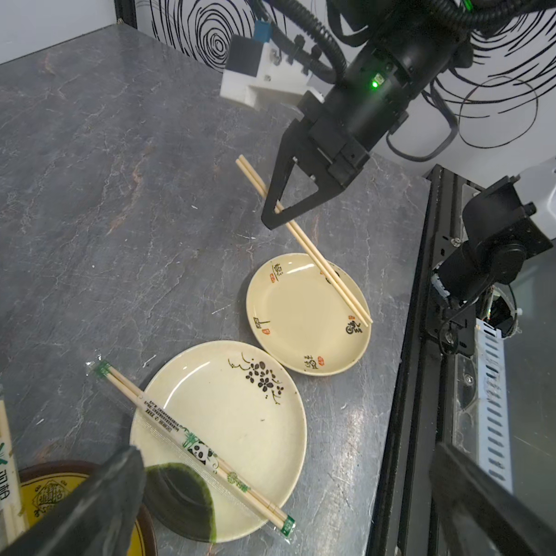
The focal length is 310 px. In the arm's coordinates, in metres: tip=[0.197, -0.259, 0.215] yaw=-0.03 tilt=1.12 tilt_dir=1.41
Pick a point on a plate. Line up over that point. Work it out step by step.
Plate: pixel (291, 332)
Spot straight below the gripper: (222, 500)
Gap right in the picture: about 0.061 m
Gap up in the picture: about 0.150 m
Picture right, in the arm's axes = (cos(yaw), sin(yaw)) = (cos(-0.03), sin(-0.03)) = (1.000, -0.030)
Picture up, in the arm's axes = (-sin(yaw), cos(yaw)) = (0.030, 1.000)
Move = gap right * picture right + gap up * picture up = 0.061 * (1.000, -0.030) + 0.150 * (0.030, 1.000) = (0.066, 0.148) m
Target = tip + move = (0.197, -0.259) + (0.066, 0.148) = (0.263, -0.111) m
Length of the move = sqrt(0.066^2 + 0.148^2) = 0.162 m
Lined up before the move (within 0.02 m)? 0.162 >= 0.02, so no
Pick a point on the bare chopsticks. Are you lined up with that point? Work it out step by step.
Bare chopsticks: pixel (329, 274)
Spot straight below the gripper: (222, 500)
Gap right in the picture: about 0.089 m
Gap up in the picture: about 0.194 m
Picture right, in the arm's axes = (cos(yaw), sin(yaw)) = (cos(-0.03), sin(-0.03)) = (1.000, -0.030)
Picture up, in the arm's axes = (-sin(yaw), cos(yaw)) = (0.030, 1.000)
Move = gap right * picture right + gap up * picture up = 0.089 * (1.000, -0.030) + 0.194 * (0.030, 1.000) = (0.095, 0.191) m
Target = tip + move = (0.197, -0.259) + (0.095, 0.191) = (0.292, -0.068) m
Length of the move = sqrt(0.095^2 + 0.191^2) = 0.213 m
Lined up (within 0.02 m)? 0.213 >= 0.02, so no
